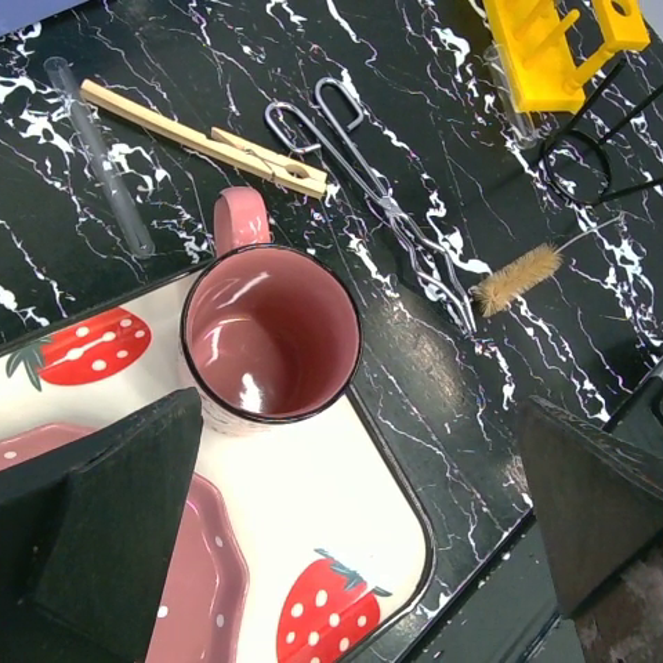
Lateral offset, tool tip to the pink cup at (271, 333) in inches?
2.5 in to the left.

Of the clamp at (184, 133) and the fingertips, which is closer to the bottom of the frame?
The fingertips.

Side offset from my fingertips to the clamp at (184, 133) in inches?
5.1 in to the left.

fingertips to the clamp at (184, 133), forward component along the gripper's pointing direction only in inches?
Approximately 10.6 in.

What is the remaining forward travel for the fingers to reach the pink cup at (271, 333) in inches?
Approximately 6.0 in.

